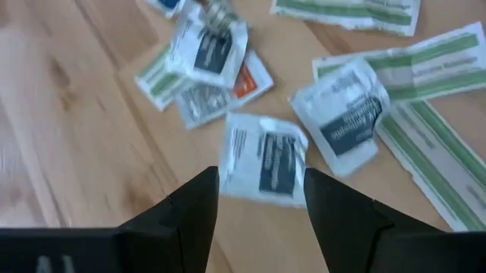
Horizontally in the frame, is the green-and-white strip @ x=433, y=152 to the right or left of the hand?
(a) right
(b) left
a
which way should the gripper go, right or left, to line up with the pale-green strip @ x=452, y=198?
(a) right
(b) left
a
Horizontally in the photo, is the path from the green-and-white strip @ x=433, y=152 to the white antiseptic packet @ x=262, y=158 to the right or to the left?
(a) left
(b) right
a
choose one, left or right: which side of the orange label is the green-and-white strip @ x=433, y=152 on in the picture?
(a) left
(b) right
b
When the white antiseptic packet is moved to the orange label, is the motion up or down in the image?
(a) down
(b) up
b
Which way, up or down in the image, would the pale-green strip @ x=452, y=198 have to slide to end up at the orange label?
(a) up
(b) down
a
